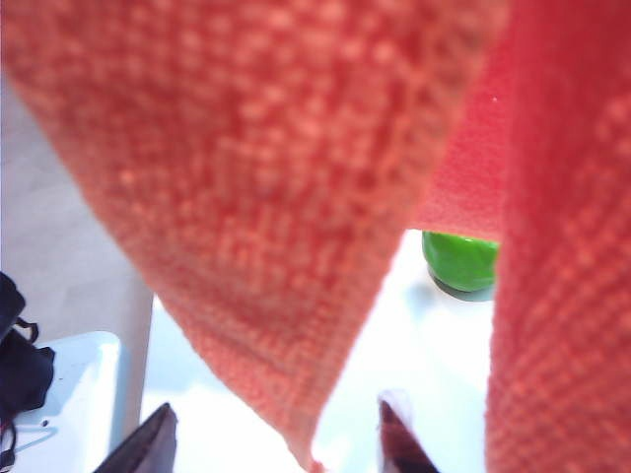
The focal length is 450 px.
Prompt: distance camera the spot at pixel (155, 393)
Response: 0.370 m.

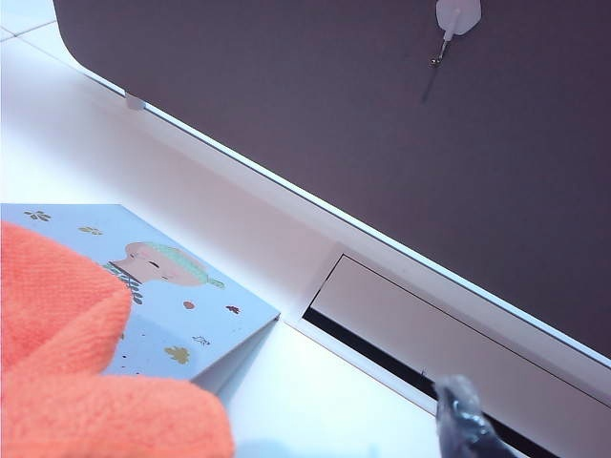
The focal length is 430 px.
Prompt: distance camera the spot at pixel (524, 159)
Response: 0.346 m.

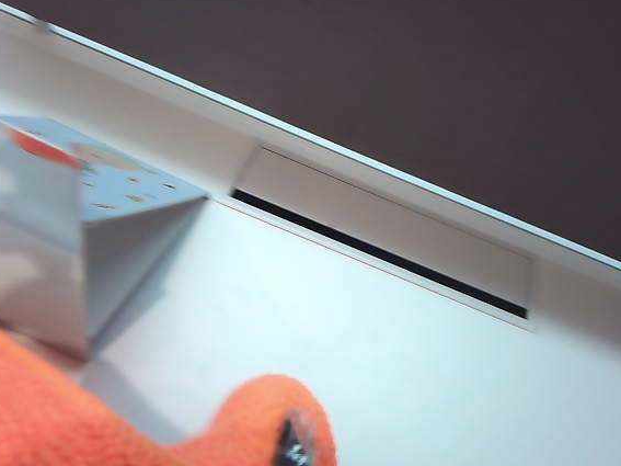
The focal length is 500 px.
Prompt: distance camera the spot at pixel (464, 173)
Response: 0.602 m.

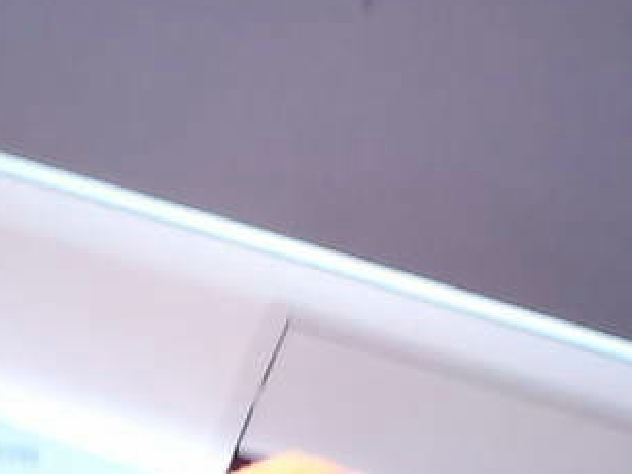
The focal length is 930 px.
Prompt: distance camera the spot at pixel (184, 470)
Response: 0.438 m.

